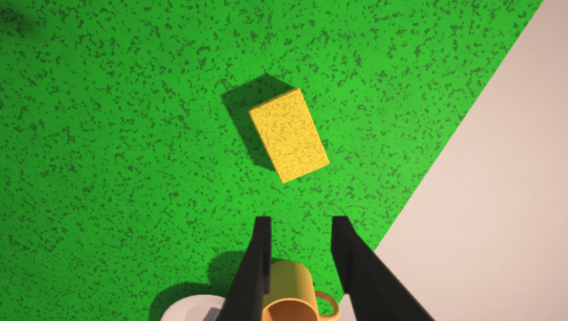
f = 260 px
Estimate the real-world distance between point [326, 29] and the sponge at pixel [289, 135]. Answer in centimetres. Just the number.

13.5

Kindly provide the distance between point [478, 199] and the mug at pixel [290, 314]. Answer in centimetres. Just the number.

104.9

How much farther from the camera is the mug at pixel [290, 314] than the sponge at pixel [289, 135]? Answer in centimetres. Just the number.

8.8

Which is farther from the spot the photo was taken from, point [322, 180] or point [478, 199]?

point [478, 199]

